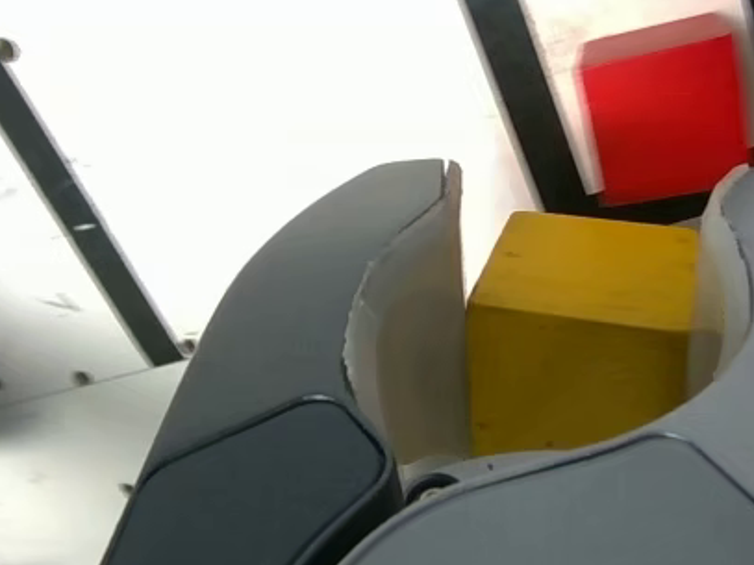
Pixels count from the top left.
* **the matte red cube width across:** 38 millimetres
